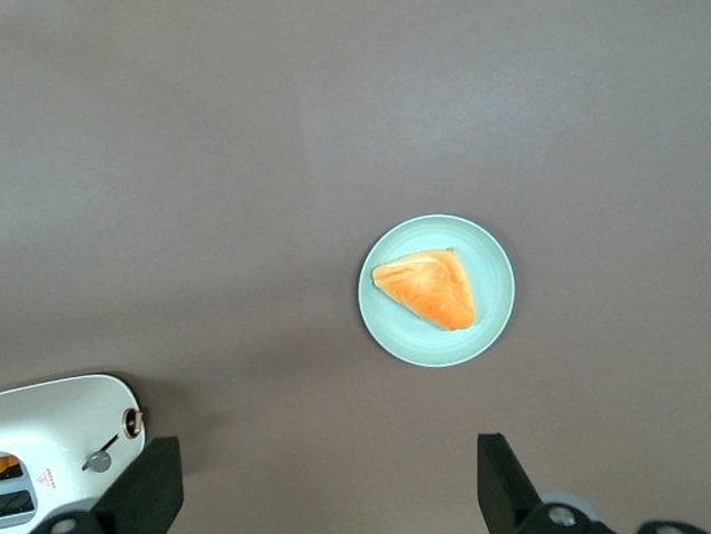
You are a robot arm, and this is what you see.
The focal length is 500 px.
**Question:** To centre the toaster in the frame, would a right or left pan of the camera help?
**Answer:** Left.

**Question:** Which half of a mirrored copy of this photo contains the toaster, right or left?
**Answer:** Right.

